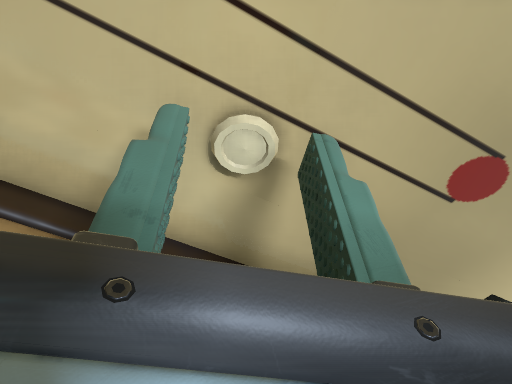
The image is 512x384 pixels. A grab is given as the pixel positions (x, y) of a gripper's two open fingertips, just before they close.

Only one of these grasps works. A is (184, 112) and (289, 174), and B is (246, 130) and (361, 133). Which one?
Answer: A

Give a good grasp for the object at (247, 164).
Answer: [[186, 138], [300, 141]]

